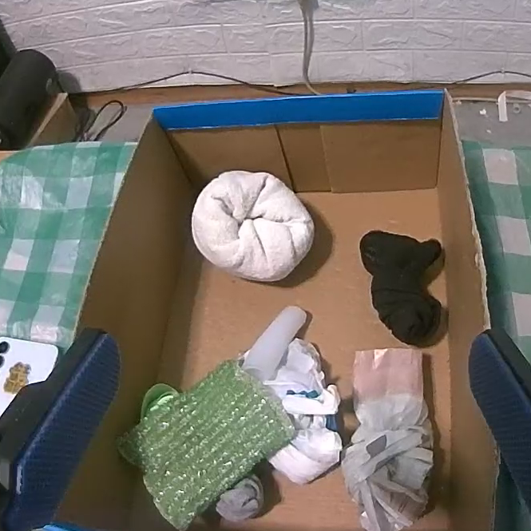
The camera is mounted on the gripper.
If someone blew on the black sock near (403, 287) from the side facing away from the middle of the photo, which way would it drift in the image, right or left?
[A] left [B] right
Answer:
[A] left
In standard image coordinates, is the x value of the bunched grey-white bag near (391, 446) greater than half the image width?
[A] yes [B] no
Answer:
[A] yes
